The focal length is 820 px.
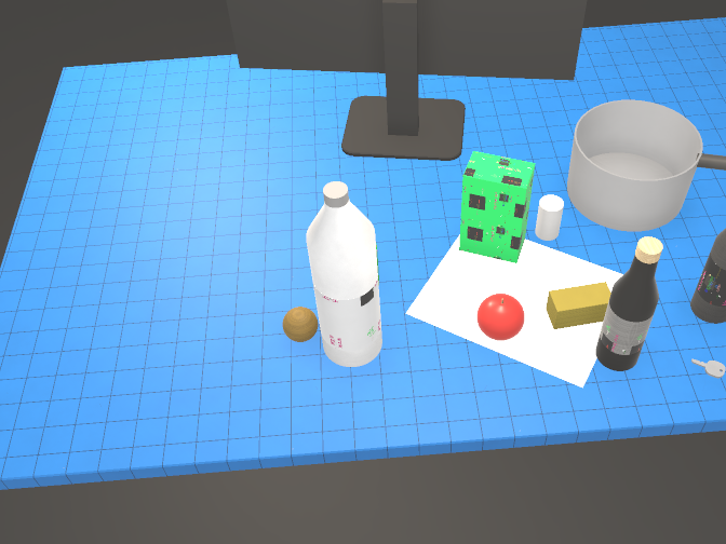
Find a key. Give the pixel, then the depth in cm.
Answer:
[712, 367], 114.3 cm

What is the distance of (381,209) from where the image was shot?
1.391m

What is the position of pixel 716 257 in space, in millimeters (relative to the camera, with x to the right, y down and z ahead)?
(487, -20, 1115)

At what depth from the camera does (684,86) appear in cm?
156.4

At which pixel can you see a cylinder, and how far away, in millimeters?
(549, 217), 1283 millimeters

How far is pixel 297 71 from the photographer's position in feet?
5.459

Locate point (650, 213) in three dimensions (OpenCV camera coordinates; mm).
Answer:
(459, -94, 1293)

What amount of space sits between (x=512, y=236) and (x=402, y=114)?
1.146ft

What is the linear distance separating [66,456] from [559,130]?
0.997 m

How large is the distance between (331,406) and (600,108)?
2.222 feet

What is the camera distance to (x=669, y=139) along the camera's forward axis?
4.516ft

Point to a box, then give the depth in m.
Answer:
(495, 205), 1.217 m

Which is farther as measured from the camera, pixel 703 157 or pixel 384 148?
pixel 384 148

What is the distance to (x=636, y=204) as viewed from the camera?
4.189 feet

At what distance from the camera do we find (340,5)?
1.344 meters

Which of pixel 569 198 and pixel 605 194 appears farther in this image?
pixel 569 198

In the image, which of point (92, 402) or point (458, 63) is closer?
point (92, 402)

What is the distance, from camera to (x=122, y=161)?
59.49 inches

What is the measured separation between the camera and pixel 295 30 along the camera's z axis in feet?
4.568

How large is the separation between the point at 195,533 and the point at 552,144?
105.8 cm
